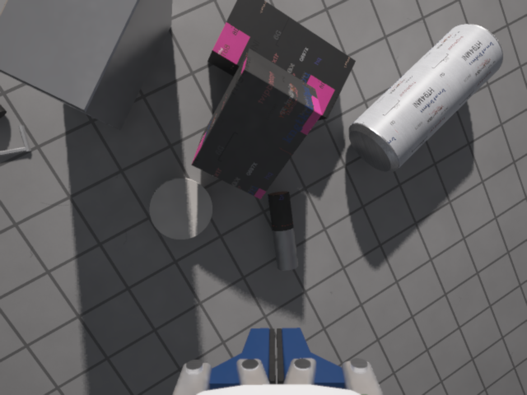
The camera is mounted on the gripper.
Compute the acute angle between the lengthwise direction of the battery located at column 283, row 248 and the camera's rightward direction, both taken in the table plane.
82°
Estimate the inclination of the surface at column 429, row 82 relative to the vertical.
56°
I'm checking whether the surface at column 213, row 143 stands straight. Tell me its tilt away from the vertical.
58°
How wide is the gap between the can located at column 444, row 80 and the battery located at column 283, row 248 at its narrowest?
2.8 in
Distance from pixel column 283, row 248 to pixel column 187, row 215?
3.3 in
